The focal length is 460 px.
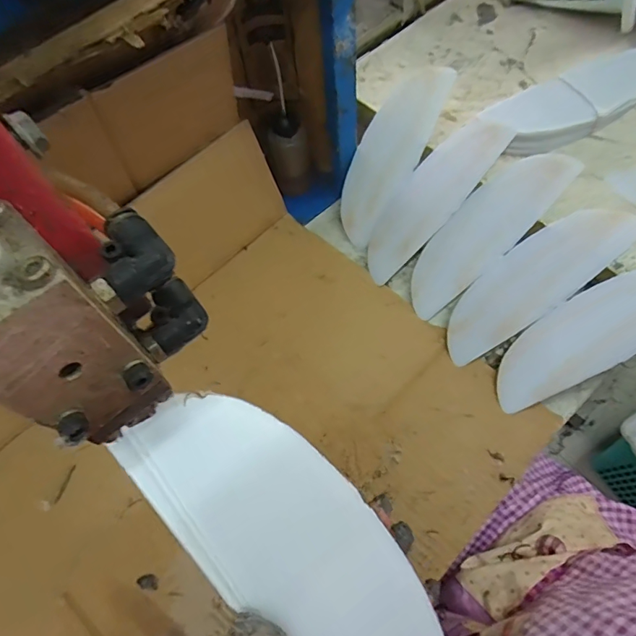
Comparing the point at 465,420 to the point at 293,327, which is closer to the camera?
the point at 465,420

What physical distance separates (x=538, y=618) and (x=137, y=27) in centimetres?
45.9

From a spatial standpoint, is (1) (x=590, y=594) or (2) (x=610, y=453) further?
(2) (x=610, y=453)

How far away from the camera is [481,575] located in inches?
17.17

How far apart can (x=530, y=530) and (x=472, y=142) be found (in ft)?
1.331

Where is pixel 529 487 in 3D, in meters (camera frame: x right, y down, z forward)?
(0.223, 0.179, 0.490)

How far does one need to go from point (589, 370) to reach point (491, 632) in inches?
9.57

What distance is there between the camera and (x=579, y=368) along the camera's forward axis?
1.444 ft

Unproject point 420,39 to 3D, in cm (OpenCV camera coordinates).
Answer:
(13.7, -37.1, 61.8)

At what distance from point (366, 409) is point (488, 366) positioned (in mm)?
136

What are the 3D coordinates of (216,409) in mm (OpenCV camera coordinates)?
(-53, 47, 240)

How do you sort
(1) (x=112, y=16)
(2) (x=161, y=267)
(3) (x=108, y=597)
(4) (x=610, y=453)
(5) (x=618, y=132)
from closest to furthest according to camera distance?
(2) (x=161, y=267) → (1) (x=112, y=16) → (3) (x=108, y=597) → (5) (x=618, y=132) → (4) (x=610, y=453)

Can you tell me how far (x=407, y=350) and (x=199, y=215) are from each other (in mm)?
274

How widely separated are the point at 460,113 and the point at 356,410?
1.228 ft

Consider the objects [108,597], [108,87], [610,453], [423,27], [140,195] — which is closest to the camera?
[108,87]

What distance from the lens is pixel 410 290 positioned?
0.529 meters

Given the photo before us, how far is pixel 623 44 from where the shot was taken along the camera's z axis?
59.7 cm

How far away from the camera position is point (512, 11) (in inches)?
24.84

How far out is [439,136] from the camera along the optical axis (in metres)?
0.544

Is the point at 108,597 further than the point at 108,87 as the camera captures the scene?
Yes

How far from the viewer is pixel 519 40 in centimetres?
62.6

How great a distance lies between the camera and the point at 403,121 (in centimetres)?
54.7

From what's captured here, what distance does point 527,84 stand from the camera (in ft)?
1.870
